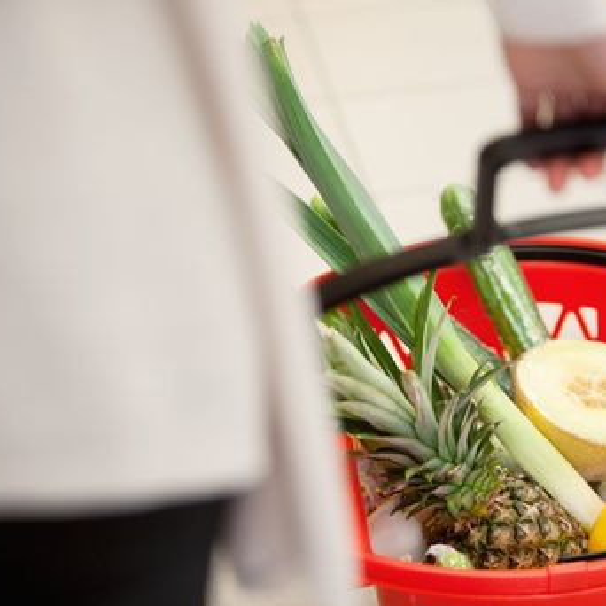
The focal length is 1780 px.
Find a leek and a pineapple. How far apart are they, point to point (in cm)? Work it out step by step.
Leek: pixel (408, 291), depth ≈ 127.2 cm
Pineapple: pixel (445, 459), depth ≈ 123.6 cm
Gap across the image ≈ 12.0 cm
Depth gap = 127.2 - 123.6 = 3.6 cm
Straight-line distance = √(gap across the image² + depth gap²) = √(12.0² + 3.6²) = 12.5 cm
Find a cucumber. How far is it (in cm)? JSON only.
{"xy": [497, 280], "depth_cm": 133.4}
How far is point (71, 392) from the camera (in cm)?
81.9
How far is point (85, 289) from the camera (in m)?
0.813
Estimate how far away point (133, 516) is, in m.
0.850
